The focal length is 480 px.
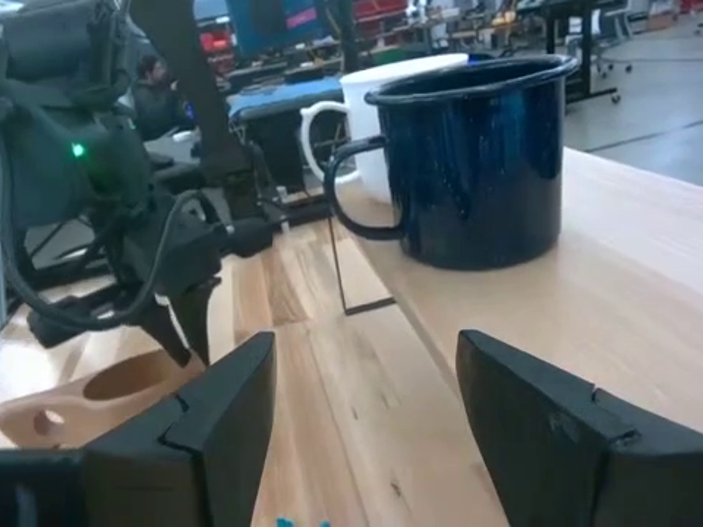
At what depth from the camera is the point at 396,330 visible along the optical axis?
1.536 ft

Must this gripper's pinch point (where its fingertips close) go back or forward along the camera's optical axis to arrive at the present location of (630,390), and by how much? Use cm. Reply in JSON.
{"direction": "forward", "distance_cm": 5.0}

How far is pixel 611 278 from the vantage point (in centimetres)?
21.9

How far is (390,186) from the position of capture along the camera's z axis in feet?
0.841

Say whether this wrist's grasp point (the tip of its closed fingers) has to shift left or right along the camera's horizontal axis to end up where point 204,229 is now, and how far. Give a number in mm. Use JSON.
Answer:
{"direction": "left", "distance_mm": 103}

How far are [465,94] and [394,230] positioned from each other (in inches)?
3.47

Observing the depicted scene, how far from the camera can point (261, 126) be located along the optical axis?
1018 millimetres

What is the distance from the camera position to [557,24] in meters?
4.558

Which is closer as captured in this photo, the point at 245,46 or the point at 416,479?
the point at 416,479

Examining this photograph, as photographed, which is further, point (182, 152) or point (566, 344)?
point (182, 152)

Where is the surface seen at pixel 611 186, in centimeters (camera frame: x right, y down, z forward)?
(16.7, -4.9, 31.6)

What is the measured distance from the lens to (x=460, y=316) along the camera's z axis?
0.694ft

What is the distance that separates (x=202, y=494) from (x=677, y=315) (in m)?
0.194

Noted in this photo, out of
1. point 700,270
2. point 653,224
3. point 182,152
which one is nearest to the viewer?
point 700,270

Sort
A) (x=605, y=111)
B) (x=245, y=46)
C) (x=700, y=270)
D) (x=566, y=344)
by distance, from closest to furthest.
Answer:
(x=566, y=344), (x=700, y=270), (x=245, y=46), (x=605, y=111)

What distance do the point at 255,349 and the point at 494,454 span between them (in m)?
0.049

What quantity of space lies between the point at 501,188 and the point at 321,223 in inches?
21.78

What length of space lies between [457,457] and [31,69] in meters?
0.366

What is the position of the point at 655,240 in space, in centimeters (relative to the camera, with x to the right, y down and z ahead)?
(15.0, -1.1, 24.4)

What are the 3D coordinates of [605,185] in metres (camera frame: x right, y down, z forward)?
(0.165, -0.051, 0.320)

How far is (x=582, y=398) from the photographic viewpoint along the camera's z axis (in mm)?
73

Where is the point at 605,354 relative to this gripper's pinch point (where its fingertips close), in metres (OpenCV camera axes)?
(0.088, 0.014, 0.067)

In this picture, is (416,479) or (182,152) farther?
(182,152)

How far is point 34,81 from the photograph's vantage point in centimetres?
27.7

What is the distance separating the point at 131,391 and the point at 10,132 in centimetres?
21.0

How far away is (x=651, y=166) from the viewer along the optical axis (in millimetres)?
2932

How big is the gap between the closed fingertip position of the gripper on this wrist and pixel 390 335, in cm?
35.5
